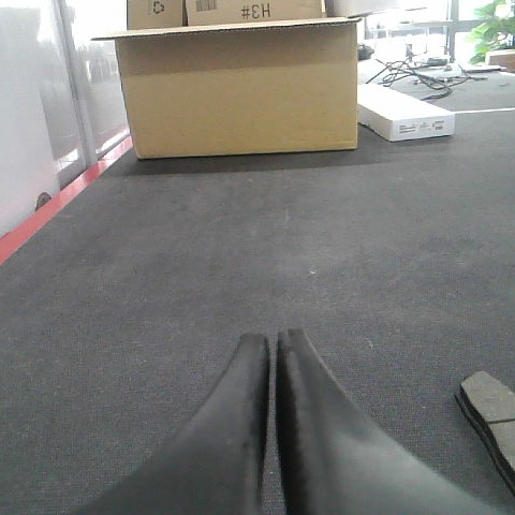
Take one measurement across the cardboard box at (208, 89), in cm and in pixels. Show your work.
Actual size: about 45.5 cm
Edge pixels: (124, 94), (357, 82)
Size in pixels = sqrt((357 - 124)^2 + (94 - 82)^2) = 233 px
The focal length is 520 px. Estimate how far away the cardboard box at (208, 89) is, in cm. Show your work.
Distance = focal length * actual size / size in pixels = 520 * 45.5 / 233 = 101.5 cm
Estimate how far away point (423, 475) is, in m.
0.066
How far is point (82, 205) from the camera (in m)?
0.849
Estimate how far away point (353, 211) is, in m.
0.734
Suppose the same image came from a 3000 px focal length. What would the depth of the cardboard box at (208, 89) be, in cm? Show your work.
Distance = focal length * actual size / size in pixels = 3000 * 45.5 / 233 = 585.8 cm
